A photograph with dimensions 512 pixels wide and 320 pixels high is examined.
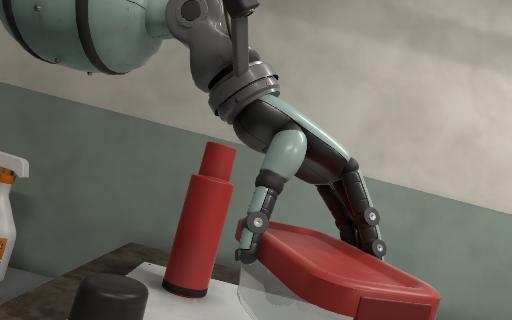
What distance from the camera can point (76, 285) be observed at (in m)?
0.547

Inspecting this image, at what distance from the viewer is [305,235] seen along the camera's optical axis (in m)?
0.353

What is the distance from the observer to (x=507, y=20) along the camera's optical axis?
102.9 cm

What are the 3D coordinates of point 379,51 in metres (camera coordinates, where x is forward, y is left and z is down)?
(1.010, -0.325, -0.285)

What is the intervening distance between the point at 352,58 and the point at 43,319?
879 millimetres

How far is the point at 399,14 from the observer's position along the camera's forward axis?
1019 mm

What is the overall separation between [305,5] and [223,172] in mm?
596

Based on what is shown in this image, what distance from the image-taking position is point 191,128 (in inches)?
38.45

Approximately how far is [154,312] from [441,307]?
766 mm

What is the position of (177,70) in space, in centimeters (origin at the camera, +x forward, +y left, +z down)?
(98.6, 20.2, -23.0)

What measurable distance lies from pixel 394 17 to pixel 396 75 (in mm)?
157

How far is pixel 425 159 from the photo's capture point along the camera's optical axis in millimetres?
993

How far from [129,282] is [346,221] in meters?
0.233

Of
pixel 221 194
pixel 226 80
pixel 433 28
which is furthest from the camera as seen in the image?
pixel 433 28

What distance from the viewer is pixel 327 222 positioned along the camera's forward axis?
0.968 m

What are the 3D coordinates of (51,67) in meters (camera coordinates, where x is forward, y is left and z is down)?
(0.975, 0.519, -0.235)

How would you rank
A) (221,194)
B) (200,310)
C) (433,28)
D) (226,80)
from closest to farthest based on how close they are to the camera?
(226,80) < (200,310) < (221,194) < (433,28)

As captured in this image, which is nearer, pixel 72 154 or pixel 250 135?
pixel 250 135

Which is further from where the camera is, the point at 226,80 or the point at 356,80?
the point at 356,80

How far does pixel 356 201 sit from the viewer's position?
31.7 cm

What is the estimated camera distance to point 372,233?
0.310 meters

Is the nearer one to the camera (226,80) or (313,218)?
(226,80)

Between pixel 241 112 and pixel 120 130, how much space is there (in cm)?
72.3
